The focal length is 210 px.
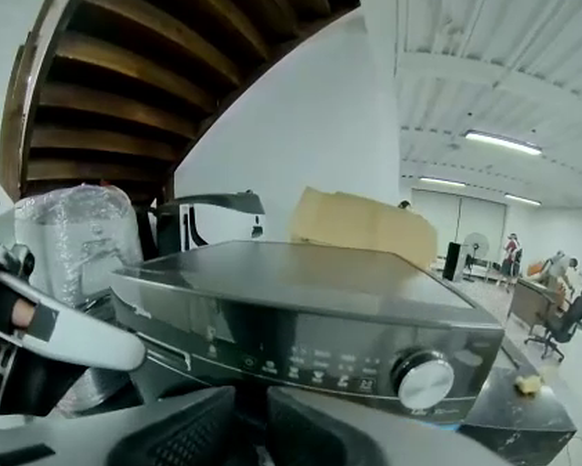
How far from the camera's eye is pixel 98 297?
1.779 ft

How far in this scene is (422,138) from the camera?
348.7 cm

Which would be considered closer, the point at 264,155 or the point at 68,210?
the point at 68,210

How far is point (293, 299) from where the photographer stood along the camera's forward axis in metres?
0.211

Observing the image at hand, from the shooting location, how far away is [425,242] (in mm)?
725

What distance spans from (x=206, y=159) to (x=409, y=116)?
9.707 ft

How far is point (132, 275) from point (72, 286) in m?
0.540

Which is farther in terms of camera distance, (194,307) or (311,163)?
(311,163)

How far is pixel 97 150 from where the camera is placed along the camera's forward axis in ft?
3.400

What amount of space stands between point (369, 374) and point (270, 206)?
1.411 meters

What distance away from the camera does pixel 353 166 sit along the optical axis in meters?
1.421

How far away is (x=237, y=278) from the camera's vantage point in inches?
10.59

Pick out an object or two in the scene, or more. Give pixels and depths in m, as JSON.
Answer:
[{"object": "control panel", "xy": [351, 336], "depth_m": 0.185}]

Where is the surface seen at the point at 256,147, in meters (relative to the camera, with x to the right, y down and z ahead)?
(-0.234, -0.627, 1.502)

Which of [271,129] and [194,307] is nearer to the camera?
[194,307]

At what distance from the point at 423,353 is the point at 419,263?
583 millimetres

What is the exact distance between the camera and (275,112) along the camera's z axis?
1.445m

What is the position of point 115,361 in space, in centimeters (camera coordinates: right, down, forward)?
(-10.0, 6.9, 7.8)
